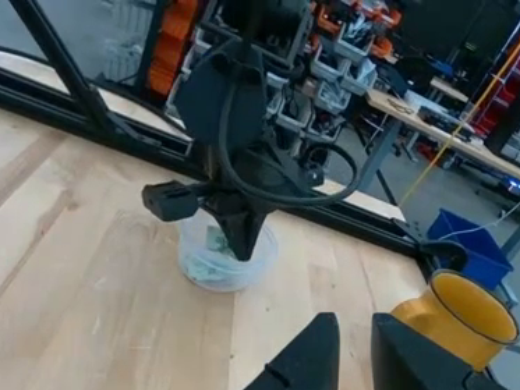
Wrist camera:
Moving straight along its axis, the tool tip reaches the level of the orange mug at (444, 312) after 0.30 m.
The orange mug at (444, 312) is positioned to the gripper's right.
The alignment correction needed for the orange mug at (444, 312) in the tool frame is 0.12 m right and 0.16 m down.
